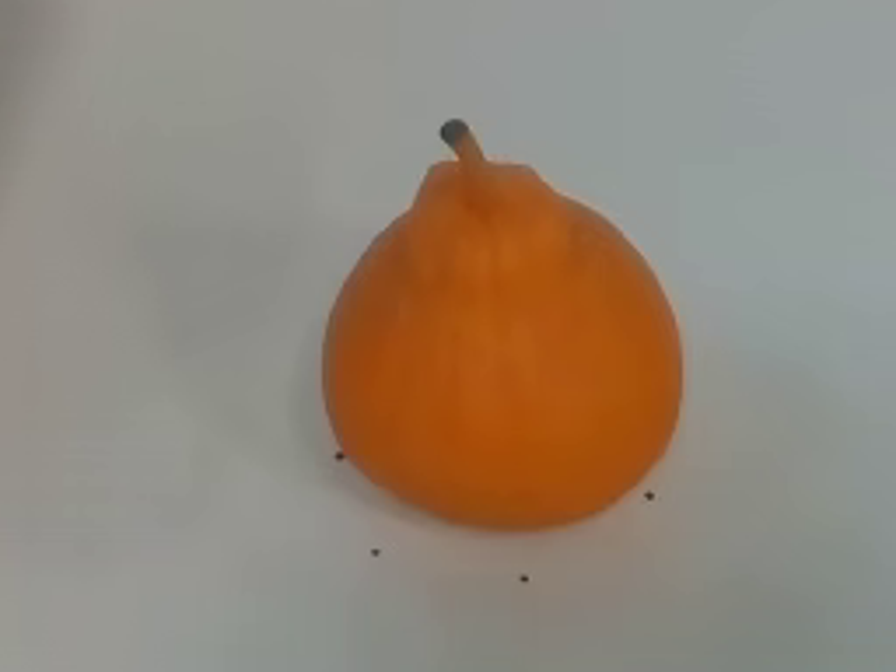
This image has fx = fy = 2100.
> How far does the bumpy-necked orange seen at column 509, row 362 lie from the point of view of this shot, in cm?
Estimated at 46.3 centimetres.
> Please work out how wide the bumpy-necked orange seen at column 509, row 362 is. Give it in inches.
It's about 3.3 inches across.
